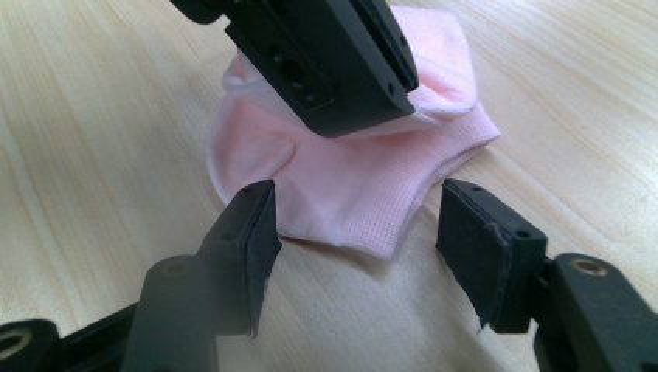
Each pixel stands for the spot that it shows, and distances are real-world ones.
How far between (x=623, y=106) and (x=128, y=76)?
0.689 ft

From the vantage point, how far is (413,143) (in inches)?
3.94

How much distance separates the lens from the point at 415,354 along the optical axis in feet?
0.31

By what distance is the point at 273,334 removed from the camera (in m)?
0.10

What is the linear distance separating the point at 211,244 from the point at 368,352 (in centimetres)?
5.7

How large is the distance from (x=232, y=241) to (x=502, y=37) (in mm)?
158

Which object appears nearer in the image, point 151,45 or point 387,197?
point 387,197

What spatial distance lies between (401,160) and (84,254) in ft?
0.35

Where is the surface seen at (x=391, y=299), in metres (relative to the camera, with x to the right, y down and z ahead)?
(0.019, 0.034, 0.100)

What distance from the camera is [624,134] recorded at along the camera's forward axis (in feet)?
0.42

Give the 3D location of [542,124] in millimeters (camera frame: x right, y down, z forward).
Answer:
(84, -24, 132)

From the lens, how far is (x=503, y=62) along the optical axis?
14.9 centimetres

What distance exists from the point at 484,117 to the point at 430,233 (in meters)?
0.04

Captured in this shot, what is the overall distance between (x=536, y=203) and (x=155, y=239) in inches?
5.09

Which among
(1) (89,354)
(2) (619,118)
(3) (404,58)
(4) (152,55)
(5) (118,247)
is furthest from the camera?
(4) (152,55)

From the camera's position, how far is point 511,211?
73 mm

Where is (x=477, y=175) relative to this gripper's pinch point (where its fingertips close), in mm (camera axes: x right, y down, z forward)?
(44, -10, 7)

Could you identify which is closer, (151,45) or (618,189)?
(618,189)

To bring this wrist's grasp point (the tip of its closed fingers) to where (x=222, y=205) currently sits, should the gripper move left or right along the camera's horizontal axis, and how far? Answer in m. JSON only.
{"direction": "left", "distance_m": 0.043}

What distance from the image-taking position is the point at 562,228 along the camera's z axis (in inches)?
4.35

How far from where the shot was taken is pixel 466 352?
0.306ft

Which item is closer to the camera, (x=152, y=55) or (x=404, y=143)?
(x=404, y=143)

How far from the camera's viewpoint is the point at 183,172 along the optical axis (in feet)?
0.41

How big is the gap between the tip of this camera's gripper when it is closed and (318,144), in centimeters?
2.4

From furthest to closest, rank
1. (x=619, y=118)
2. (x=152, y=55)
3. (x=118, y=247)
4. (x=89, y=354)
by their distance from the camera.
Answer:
(x=152, y=55)
(x=619, y=118)
(x=118, y=247)
(x=89, y=354)

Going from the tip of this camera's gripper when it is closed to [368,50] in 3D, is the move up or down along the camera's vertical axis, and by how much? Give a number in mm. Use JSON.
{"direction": "up", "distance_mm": 33}

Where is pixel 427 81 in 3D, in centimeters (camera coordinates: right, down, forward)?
(2.9, -3.0, 9.8)
